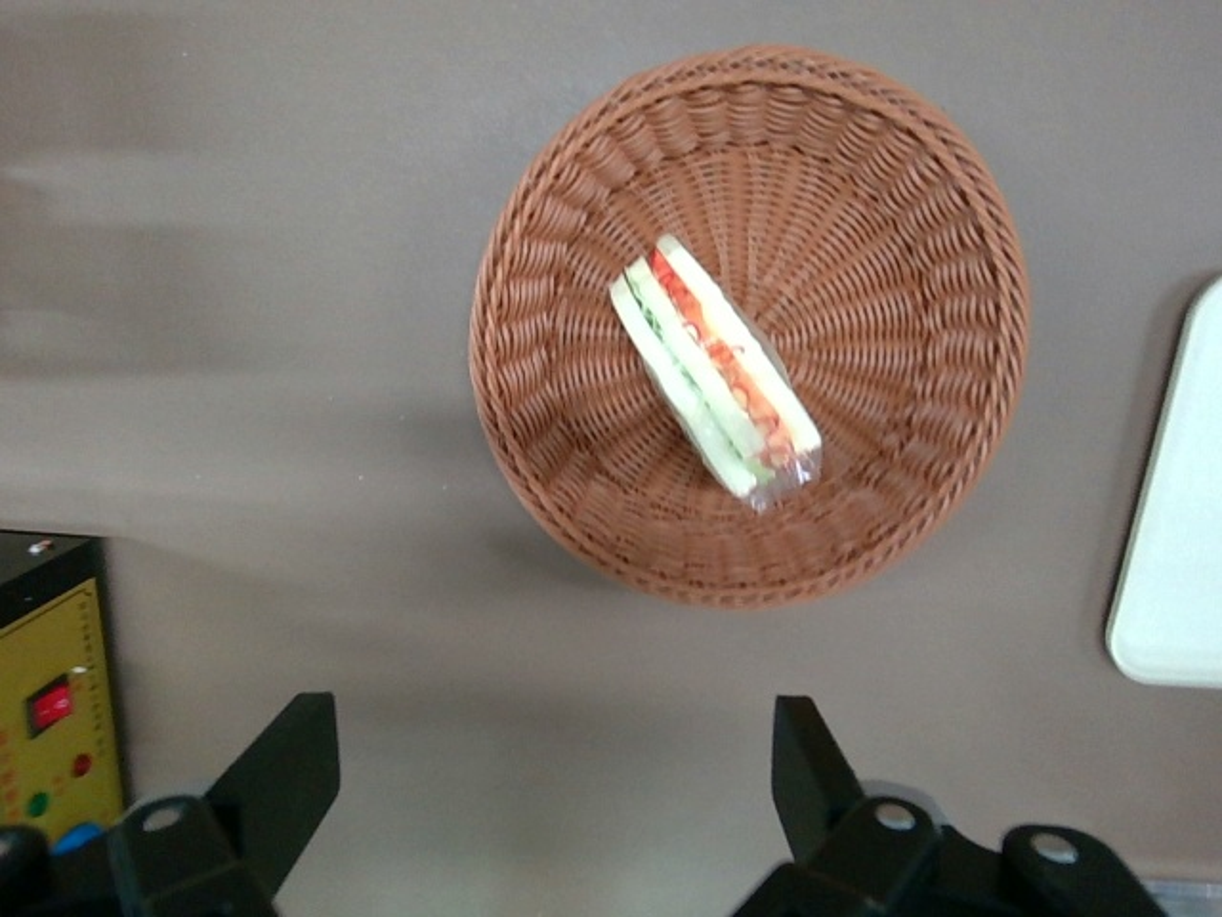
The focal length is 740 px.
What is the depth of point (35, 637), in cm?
42.7
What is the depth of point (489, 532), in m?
0.48
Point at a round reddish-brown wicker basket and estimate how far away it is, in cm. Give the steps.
Position in the image: (825, 191)
Opposite edges: (623, 581), (877, 74)
Size in the image = sqrt((877 - 623)^2 + (581 - 74)^2) = 567 px
True size: about 29.0 cm
Distance = focal length * true size / size in the image = 740 * 29.0 / 567 = 37.8 cm
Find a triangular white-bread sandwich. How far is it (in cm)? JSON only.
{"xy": [728, 467], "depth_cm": 33.7}
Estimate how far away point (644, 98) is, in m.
0.36
